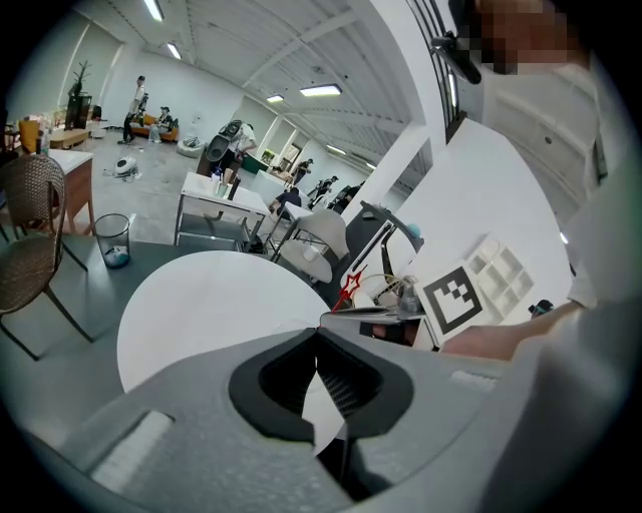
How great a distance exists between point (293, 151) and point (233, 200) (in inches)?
199.78

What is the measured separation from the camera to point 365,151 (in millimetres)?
4118

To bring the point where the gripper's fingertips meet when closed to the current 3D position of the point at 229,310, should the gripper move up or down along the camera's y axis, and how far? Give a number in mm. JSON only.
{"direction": "down", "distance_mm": 68}

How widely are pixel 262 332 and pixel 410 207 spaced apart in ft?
9.443

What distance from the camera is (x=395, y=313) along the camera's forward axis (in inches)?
6.23

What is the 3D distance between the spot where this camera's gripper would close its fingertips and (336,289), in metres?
1.495

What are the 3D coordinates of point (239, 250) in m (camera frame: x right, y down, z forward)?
(-0.866, -0.047, 1.540)

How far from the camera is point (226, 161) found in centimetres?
238.5

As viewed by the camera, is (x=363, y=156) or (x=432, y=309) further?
(x=363, y=156)

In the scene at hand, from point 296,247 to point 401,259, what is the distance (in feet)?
3.014

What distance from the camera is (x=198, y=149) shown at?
3.156m

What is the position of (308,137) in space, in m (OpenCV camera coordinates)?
(-0.361, -4.295, 4.673)

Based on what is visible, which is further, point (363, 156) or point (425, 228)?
point (363, 156)

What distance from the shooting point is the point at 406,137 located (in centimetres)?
154.6

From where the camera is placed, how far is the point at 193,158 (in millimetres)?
3131

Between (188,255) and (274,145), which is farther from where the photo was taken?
(274,145)

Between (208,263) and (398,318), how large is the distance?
41.5cm

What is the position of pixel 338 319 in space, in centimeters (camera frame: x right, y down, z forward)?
(2.5, 7.9, 17.6)

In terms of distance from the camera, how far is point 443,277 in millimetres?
119

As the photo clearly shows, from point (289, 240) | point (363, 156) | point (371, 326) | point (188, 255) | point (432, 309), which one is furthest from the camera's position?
point (363, 156)

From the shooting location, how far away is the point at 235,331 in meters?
0.270

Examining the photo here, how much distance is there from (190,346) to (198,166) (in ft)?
11.254

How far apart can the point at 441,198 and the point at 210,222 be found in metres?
3.227

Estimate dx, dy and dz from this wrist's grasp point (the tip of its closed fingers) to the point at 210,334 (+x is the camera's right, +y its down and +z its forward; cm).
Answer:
(-21.2, 9.6, 11.9)

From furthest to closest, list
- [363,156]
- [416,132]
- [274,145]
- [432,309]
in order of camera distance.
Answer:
[274,145], [363,156], [416,132], [432,309]

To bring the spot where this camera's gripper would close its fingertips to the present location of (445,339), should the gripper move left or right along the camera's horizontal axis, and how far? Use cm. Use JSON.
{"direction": "right", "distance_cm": 10.8}

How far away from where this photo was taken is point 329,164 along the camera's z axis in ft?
15.372
